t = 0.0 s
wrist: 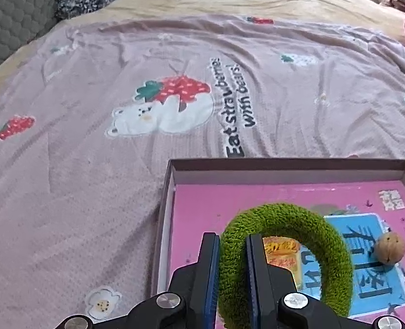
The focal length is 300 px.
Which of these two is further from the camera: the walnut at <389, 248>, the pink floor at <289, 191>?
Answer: The pink floor
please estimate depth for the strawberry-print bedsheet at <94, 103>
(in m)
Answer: 0.448 metres
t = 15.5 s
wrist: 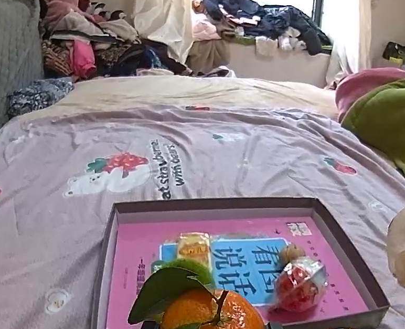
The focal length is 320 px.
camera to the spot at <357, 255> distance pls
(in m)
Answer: 0.349 metres
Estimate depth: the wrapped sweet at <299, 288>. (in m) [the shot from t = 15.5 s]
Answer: 0.279 metres
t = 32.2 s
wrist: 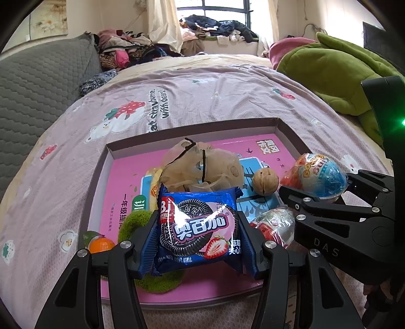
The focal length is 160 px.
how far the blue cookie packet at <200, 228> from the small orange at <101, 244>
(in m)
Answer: 0.099 metres
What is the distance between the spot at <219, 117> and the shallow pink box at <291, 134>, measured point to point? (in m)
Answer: 0.143 metres
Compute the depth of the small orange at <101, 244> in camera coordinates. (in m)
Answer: 0.114 metres
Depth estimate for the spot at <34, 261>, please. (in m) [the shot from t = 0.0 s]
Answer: 0.255 metres
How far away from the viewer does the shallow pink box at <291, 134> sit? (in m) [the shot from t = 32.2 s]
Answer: 0.214 metres
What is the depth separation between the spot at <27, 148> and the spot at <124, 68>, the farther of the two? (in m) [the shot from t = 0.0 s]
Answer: 0.151 metres
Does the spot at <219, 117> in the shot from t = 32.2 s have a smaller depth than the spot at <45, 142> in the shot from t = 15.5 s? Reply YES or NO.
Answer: YES
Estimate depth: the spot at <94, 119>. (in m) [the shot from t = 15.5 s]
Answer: 0.867 metres
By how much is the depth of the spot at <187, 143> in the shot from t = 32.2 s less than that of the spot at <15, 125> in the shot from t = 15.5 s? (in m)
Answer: 0.730 metres
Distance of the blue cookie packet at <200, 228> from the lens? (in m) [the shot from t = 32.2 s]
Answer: 0.096 metres
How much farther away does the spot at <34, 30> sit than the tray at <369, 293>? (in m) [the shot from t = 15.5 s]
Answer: 1.119 metres
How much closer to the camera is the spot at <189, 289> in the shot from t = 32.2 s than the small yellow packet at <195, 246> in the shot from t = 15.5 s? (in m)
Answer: 0.242 metres
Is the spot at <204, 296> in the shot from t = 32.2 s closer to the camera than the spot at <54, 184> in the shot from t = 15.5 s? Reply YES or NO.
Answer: YES
